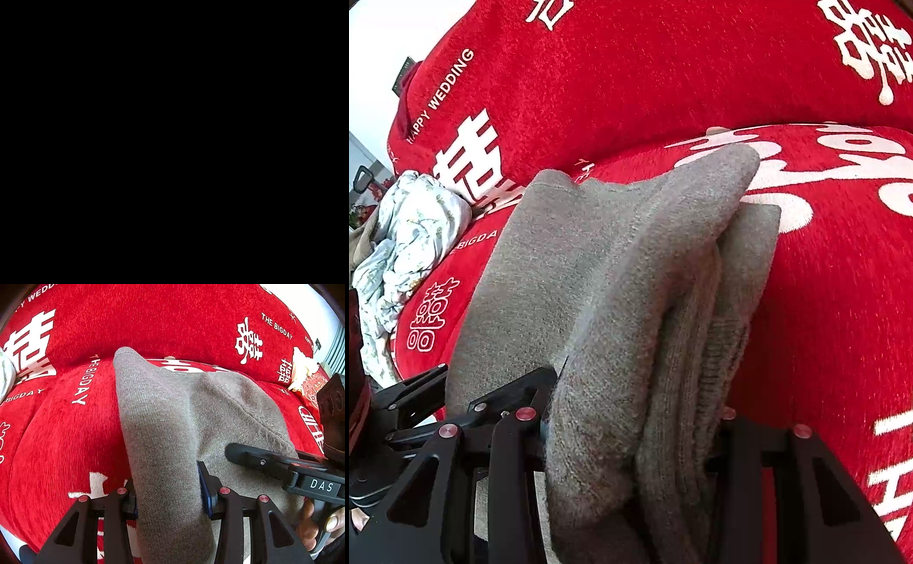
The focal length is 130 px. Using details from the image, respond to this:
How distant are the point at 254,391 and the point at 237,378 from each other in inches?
1.56

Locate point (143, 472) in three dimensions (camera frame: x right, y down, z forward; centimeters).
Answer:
(-2.0, 2.7, 8.4)

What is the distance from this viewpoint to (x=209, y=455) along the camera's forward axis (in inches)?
4.87

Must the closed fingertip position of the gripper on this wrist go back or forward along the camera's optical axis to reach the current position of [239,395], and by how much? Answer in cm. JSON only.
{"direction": "forward", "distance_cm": 3.0}

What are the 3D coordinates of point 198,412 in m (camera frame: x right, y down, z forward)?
(0.029, -0.022, 0.150)

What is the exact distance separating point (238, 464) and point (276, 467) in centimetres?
4.0

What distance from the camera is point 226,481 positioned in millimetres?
112

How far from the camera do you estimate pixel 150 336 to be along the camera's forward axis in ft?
1.032

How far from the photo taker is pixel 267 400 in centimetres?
13.5

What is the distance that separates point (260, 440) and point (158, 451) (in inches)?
4.25

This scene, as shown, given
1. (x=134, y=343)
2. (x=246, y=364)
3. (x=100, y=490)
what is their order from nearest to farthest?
(x=100, y=490), (x=134, y=343), (x=246, y=364)

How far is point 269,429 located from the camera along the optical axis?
0.364 feet

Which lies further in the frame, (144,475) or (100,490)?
(100,490)

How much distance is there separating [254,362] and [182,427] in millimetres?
559

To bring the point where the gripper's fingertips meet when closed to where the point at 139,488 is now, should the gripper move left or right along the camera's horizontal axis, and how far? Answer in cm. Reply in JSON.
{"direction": "left", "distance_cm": 2.2}

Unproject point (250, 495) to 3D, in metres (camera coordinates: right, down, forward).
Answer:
(0.076, 0.064, 0.105)

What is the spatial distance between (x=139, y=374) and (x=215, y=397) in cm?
10.0

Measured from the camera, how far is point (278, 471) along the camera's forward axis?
78 mm

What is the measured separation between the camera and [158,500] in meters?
0.074

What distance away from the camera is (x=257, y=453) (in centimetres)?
9.9

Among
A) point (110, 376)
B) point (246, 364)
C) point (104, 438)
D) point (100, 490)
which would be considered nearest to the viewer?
point (100, 490)

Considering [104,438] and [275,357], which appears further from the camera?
[275,357]

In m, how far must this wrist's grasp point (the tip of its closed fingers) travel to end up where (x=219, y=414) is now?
0.078

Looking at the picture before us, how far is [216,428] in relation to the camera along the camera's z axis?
0.453 ft

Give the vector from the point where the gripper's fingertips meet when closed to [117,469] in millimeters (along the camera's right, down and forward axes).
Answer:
(-65, 10, 12)
